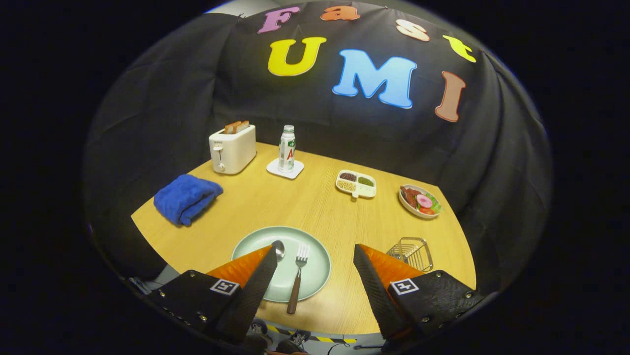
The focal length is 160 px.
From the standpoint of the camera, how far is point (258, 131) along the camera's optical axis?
0.666m

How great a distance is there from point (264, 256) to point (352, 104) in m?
0.612

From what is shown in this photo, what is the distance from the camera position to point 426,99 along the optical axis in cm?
44.6

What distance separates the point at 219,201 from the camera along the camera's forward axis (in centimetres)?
35.7

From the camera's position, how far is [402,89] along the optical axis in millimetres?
446

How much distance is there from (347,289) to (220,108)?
94.9 cm

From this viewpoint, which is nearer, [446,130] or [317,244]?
[317,244]

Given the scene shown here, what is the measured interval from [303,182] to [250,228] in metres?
0.234

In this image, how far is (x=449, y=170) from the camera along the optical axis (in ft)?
1.813

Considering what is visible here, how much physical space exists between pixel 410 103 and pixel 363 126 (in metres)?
0.226

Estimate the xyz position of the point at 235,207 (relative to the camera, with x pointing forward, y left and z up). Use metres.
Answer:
(0.351, 0.202, -0.066)

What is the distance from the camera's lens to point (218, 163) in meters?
0.430

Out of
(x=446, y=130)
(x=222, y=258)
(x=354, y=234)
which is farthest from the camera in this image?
(x=446, y=130)

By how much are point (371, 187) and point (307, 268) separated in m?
0.354

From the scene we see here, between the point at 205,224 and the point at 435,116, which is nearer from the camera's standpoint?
the point at 205,224

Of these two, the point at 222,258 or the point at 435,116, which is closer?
the point at 222,258

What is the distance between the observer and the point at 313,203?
41.4 cm

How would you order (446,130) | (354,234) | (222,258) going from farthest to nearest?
(446,130) → (354,234) → (222,258)

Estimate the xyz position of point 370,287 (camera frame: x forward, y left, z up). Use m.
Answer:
(0.076, -0.032, -0.072)

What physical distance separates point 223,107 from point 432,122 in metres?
0.965

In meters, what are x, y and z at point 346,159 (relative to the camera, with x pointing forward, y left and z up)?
(0.659, -0.114, 0.117)

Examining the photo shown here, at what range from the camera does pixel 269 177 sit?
483mm

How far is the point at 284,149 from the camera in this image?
1.520 feet
